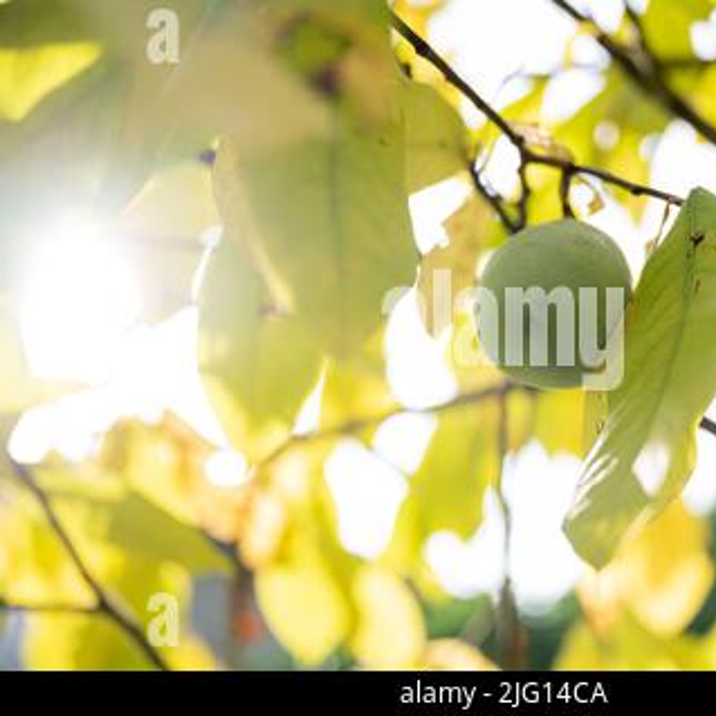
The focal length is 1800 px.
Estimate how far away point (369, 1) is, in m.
0.663
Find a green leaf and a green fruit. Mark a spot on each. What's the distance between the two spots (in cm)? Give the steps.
Green leaf: at (661, 380), depth ≈ 64.7 cm
Green fruit: at (551, 304), depth ≈ 76.4 cm
Offset in the image plane ≈ 4.8 cm
Depth offset = 76.4 − 64.7 = 11.7 cm
Distance = √(offset in the image plane² + depth offset²) = √(4.8² + 11.7²) = 12.6 cm
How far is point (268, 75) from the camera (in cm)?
66.2
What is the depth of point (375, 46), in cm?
66.8
